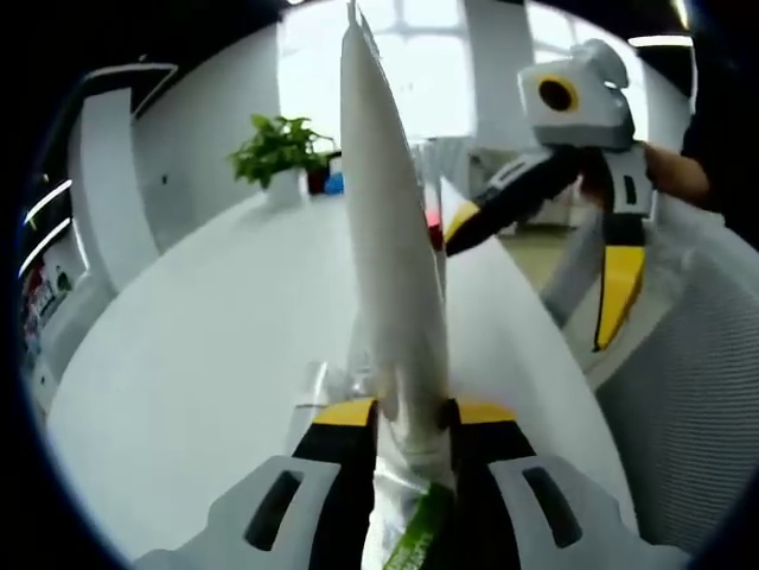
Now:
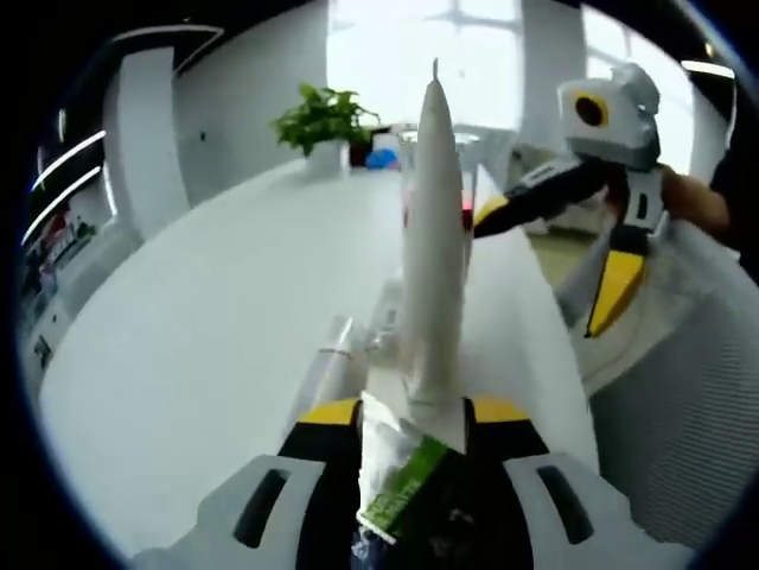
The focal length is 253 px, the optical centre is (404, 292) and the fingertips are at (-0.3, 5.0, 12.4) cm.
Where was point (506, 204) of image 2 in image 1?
[478, 212]
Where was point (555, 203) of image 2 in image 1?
[531, 203]
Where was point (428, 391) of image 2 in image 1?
[423, 441]
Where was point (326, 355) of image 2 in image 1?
[304, 411]
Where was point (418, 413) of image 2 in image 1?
[415, 461]
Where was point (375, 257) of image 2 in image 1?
[344, 289]
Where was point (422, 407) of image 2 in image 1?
[420, 456]
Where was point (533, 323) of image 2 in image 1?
[523, 336]
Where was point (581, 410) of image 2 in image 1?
[594, 417]
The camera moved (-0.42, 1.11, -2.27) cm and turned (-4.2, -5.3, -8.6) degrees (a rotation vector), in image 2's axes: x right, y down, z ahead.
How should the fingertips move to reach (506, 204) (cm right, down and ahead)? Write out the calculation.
In image 1: (478, 212)
Lens distortion: too large to triangulate
Estimated depth ≈ 17.7 cm
Right of the camera ≈ 8.0 cm
Down from the camera ≈ -6.8 cm
Offset = (right, down, depth) - fingertips = (8.0, -6.8, 17.7) - (-0.3, 5.0, 12.4) = (8.3, -11.8, 5.3) cm
Would the fingertips close on that exact spot? no
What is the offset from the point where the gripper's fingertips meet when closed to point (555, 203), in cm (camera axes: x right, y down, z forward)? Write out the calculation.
In image 1: (531, 203)
Lens distortion: too large to triangulate
Estimated depth ≈ 16.9 cm
Right of the camera ≈ 12.3 cm
Down from the camera ≈ -7.2 cm
Offset = (right, down, depth) - fingertips = (12.3, -7.2, 16.9) - (-0.3, 5.0, 12.4) = (12.6, -12.2, 4.5) cm
Would the fingertips close on that exact spot? no
